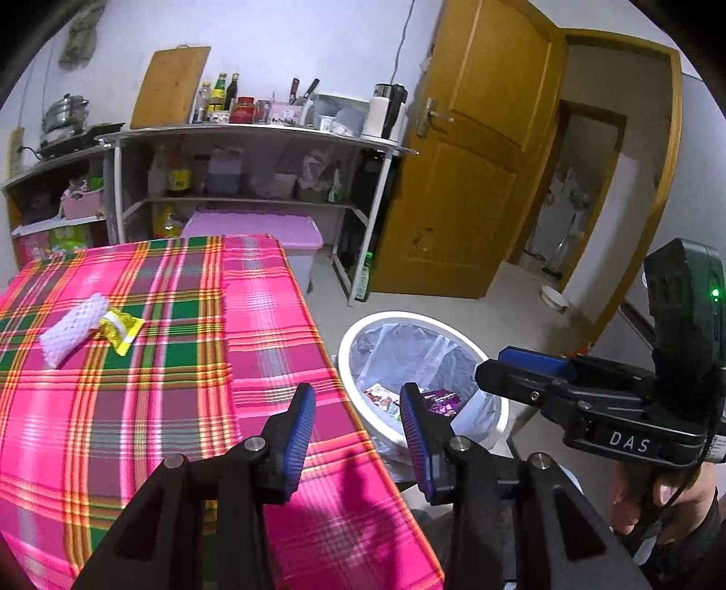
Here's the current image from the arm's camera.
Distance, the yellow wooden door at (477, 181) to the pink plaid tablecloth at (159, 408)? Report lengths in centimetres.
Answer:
About 143.2 cm
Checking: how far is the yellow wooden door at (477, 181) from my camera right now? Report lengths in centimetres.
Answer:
About 115.8 cm
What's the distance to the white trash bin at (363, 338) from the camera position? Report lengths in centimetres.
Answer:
About 39.3 cm
